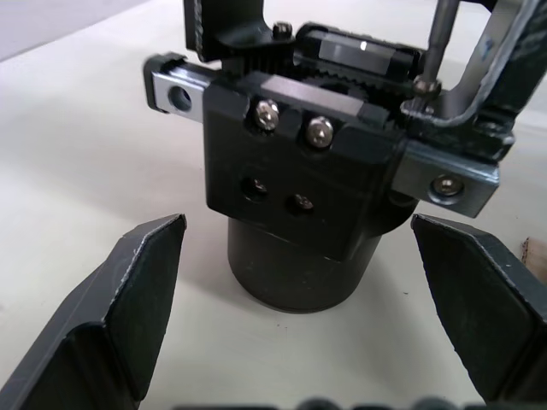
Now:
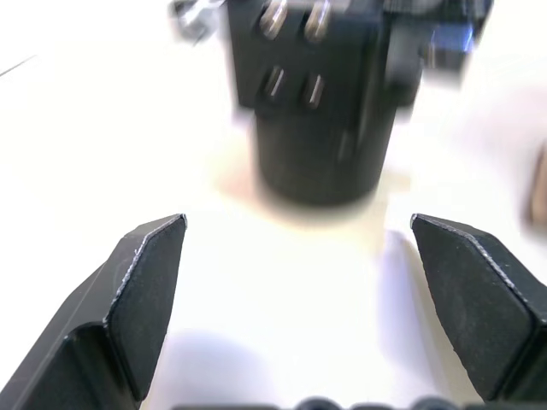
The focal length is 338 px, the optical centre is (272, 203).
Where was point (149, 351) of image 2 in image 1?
on the gripper
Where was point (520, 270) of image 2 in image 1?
on the gripper
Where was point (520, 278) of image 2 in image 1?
on the gripper
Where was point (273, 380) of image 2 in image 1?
out of view
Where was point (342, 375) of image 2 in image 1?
out of view
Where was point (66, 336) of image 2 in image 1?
on the gripper
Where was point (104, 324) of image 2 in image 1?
on the gripper
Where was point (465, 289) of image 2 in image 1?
on the gripper
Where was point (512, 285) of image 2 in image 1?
on the gripper
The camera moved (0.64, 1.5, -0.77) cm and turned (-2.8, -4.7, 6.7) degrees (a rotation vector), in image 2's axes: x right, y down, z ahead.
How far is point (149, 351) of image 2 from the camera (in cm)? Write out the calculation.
In image 1: it moves with the camera, so can't triangulate
Depth by eye ≈ 7.2 cm
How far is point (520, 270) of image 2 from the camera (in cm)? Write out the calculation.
In image 1: it moves with the camera, so can't triangulate
Depth by eye ≈ 6.3 cm
